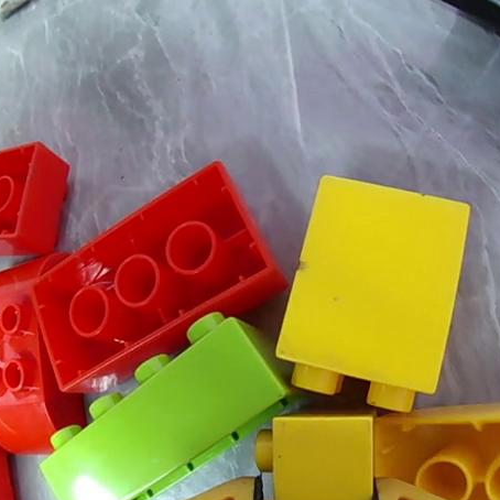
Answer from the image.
Query: Which way, leftward or rightward in the camera's view, must the flat yellow brick at pixel (376, 283) be slid to knock into the green brick at pixel (163, 426)? Answer in JSON.
Result: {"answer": "leftward"}
Query: Suppose a robot labels objects in order along a horizontal pass, and the thin yellow brick at pixel (323, 470) gets a later label than the green brick at pixel (163, 426). Did it start at the right or left? Answer in JSON.
Result: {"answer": "left"}
Query: One statement says the flat yellow brick at pixel (376, 283) is right of the image centre; another says it is left. Which should be accepted, the first or the second? Answer in JSON.
Result: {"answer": "the first"}
Query: Suppose a haze effect is added that grows stronger toward the top of the picture; which of the flat yellow brick at pixel (376, 283) or the thin yellow brick at pixel (323, 470) looks hazier? Answer in JSON.
Result: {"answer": "the flat yellow brick"}
